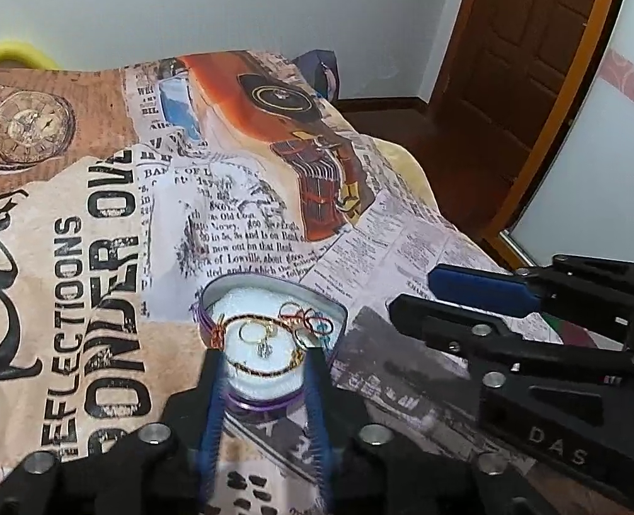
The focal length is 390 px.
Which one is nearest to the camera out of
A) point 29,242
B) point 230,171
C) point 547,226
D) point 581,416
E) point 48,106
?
point 581,416

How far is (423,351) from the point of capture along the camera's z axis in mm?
283

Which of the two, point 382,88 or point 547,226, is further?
point 382,88

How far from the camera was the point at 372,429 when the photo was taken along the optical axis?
0.267 feet

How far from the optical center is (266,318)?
26.1 cm

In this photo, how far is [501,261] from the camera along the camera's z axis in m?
1.319

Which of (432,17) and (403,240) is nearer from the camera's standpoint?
(403,240)

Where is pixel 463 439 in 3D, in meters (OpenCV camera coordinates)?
(0.102, 0.120, 0.229)

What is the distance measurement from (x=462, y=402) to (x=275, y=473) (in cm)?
13.8

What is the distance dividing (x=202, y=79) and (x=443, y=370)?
603 millimetres

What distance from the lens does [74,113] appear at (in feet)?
1.400

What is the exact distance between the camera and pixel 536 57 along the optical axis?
1.435 m

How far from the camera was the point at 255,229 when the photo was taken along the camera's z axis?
32.8 cm

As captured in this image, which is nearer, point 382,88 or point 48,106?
point 48,106

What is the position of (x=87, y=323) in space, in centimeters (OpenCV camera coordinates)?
(-15.8, 4.6, 23.3)

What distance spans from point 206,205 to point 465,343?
250mm

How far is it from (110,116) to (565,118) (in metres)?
1.167

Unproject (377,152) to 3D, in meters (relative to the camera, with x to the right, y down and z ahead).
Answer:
(0.088, -0.149, 0.538)

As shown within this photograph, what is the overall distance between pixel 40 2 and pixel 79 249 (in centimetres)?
113.1

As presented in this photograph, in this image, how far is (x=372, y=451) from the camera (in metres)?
0.074

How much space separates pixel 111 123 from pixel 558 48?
5.948 feet

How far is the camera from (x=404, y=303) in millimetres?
163

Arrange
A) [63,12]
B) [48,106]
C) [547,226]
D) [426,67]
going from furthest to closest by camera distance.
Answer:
[426,67] → [547,226] → [63,12] → [48,106]
